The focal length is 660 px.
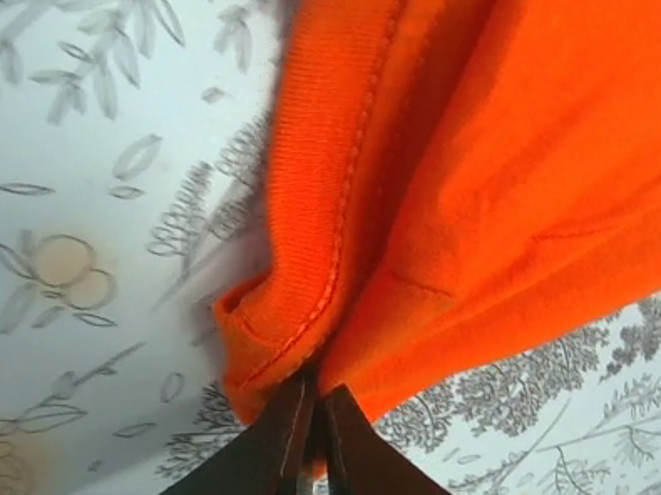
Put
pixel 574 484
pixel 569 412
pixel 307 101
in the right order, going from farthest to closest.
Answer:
pixel 574 484 → pixel 569 412 → pixel 307 101

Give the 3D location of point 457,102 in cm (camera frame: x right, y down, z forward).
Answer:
(2.3, -2.6, 12.4)

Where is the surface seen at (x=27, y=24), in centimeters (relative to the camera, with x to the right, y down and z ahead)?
(-4.3, -3.1, 9.4)

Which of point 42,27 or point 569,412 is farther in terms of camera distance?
point 569,412

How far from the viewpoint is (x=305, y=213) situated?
124 millimetres

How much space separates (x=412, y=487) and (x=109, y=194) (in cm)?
6.8

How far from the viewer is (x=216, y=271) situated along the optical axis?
0.13 meters

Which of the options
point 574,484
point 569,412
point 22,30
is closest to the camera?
point 22,30

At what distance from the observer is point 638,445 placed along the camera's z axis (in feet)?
0.85

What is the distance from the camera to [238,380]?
0.446 feet

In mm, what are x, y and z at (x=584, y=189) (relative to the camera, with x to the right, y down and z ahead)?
(55, -12, 144)

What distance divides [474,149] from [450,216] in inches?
0.52

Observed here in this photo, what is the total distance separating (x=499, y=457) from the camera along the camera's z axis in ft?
0.69

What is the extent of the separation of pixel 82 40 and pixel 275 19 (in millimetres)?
31

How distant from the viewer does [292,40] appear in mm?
115

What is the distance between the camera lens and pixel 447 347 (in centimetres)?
15.2

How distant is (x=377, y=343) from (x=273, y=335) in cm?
2.1

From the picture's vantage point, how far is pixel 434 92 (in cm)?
12.4

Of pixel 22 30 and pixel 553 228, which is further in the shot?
pixel 553 228

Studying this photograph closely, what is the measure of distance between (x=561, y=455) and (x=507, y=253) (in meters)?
0.13

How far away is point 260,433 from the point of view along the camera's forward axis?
0.337 feet

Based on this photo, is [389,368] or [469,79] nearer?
[469,79]
